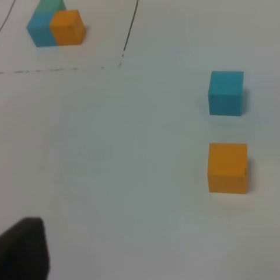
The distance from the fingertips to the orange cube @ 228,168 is 24 cm.
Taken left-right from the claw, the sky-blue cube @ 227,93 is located 7 cm right.
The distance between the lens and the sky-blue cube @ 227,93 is 41 cm.
